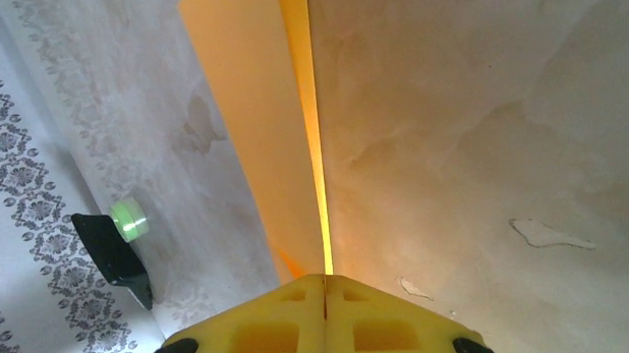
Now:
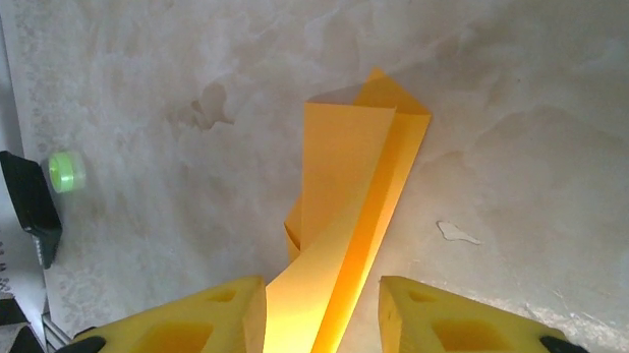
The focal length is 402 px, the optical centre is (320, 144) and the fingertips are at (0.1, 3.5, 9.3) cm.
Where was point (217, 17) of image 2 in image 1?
[166, 19]
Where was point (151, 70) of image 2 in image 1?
[142, 102]
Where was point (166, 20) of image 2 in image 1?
[131, 41]
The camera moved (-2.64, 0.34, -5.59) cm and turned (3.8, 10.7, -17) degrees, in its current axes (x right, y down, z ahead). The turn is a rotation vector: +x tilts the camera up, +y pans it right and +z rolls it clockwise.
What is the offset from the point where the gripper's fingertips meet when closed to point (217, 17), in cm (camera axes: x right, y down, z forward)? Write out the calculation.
In image 1: (166, 19)
Lens distortion: small
With the camera's turn undone = (166, 19) rotated by (-3.8, -10.7, 17) degrees = (122, -15)
Shift in x = 122 - 217 = -95 px
Pixels from centre = 122 - 320 = -198 px
Depth = (focal length * move right - pixels from centre * move ahead) / shift = (402 * (-2.64) - (-198) * (-5.59)) / (-95) = (-1061.28 - 1106.82) / (-95) = -2168.1 / (-95) = 22.8 cm
Right of the camera = (x - centre x) * depth / focal length = (217 - 320) * 22.8 / 402 = -5.8 cm
Down from the camera = (y - centre y) * depth / focal length = (17 - 144) * 22.8 / 402 = -7.2 cm
Offset = (right, down, depth) - fingertips = (-5.8, -7.2, 22.8) - (0.1, 3.5, 9.3) = (-5.9, -10.7, 13.5) cm
Is that point where the fingertips would close? no
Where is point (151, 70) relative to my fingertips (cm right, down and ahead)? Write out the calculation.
In image 1: (142, 102)
Lens distortion: small
With the camera's turn undone = (142, 102) rotated by (-3.8, -10.7, 17) degrees = (65, 59)
Shift in x = 65 - 151 = -86 px
Pixels from centre = 65 - 320 = -255 px
Depth = (focal length * move right - pixels from centre * move ahead) / shift = (402 * (-2.64) - (-255) * (-5.59)) / (-86) = (-1061.28 - 1425.45) / (-86) = -2486.73 / (-86) = 28.9 cm
Right of the camera = (x - centre x) * depth / focal length = (151 - 320) * 28.9 / 402 = -12.1 cm
Down from the camera = (y - centre y) * depth / focal length = (70 - 144) * 28.9 / 402 = -5.3 cm
Offset = (right, down, depth) - fingertips = (-12.1, -5.3, 28.9) - (0.1, 3.5, 9.3) = (-12.2, -8.8, 19.6) cm
Is that point where the fingertips would close? no
